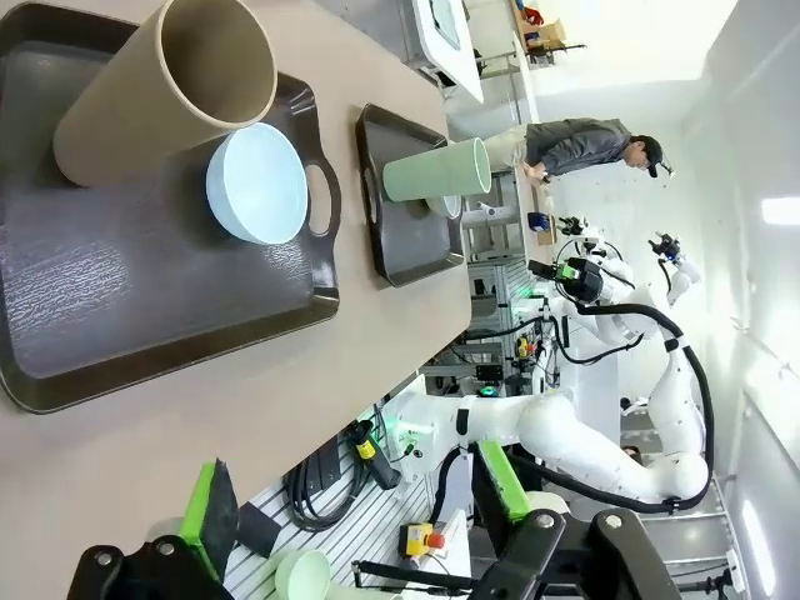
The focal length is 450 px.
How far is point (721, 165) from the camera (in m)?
3.14
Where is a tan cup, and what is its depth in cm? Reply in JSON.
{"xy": [193, 78], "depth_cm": 25.5}
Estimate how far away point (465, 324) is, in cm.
105.3
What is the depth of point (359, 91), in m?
0.67
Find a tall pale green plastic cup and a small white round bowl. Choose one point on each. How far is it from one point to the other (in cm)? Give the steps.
Tall pale green plastic cup: at (454, 169), depth ≈ 64.5 cm
Small white round bowl: at (256, 186), depth ≈ 38.2 cm
Gap across the image ≈ 23.6 cm
Depth gap = 64.5 - 38.2 = 26.3 cm
Straight-line distance = √(gap across the image² + depth gap²) = √(23.6² + 26.3²) = 35.3 cm
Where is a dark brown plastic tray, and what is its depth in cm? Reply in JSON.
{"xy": [126, 288], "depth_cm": 31.3}
